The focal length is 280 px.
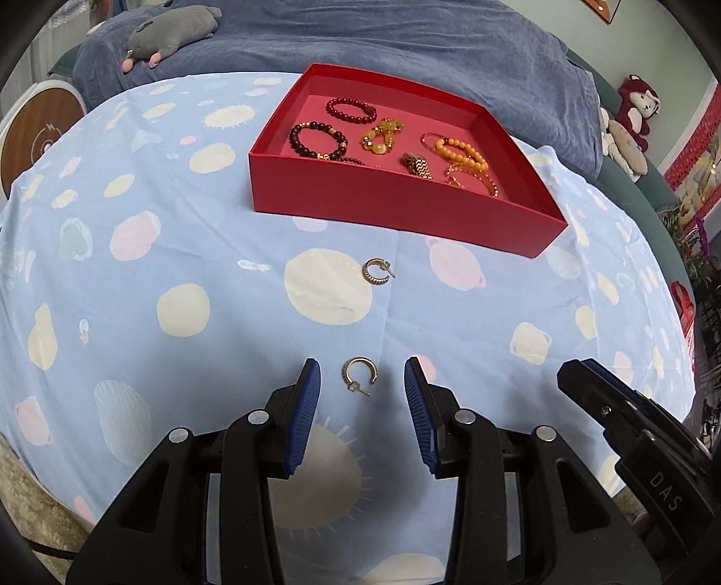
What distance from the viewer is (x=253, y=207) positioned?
0.590 feet

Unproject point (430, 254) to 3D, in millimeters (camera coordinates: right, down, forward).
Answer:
(49, -27, 191)

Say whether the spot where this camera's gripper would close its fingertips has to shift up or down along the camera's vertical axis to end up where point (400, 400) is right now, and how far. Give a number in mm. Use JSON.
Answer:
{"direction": "down", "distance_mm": 22}

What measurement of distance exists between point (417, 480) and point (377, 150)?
26.4cm

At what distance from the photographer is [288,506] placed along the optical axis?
97 millimetres

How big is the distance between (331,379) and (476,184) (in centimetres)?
24.0

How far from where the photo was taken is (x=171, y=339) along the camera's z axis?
0.405 ft

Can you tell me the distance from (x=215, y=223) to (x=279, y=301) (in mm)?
77

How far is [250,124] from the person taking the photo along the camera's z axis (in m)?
0.239

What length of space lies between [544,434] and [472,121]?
400 mm

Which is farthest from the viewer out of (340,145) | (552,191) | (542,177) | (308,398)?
(542,177)

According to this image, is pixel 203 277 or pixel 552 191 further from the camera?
pixel 552 191

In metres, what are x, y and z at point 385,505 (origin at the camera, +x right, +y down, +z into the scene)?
(0.012, 0.104, 0.106)

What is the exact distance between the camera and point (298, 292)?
0.155m

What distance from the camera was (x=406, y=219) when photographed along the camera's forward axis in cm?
18.5

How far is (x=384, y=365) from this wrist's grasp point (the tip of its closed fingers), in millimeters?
19

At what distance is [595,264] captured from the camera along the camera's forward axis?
0.253 metres

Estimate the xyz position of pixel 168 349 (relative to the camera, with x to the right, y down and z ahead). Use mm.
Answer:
(-103, 31, 120)

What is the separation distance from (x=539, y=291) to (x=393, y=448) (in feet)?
0.572

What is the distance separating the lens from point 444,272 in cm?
18.6

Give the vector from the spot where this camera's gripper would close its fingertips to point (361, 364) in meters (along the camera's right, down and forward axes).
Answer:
(0.001, 0.003, 0.012)

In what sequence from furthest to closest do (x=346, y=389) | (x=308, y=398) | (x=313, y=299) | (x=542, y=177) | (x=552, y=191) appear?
(x=542, y=177) → (x=552, y=191) → (x=313, y=299) → (x=346, y=389) → (x=308, y=398)

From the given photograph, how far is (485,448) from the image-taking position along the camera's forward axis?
0.062 meters

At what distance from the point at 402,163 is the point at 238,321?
0.206 meters

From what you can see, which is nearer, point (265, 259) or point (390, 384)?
point (390, 384)

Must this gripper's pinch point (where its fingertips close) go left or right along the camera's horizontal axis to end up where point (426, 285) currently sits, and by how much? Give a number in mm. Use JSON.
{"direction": "right", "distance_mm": 43}

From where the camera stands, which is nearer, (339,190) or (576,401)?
(576,401)
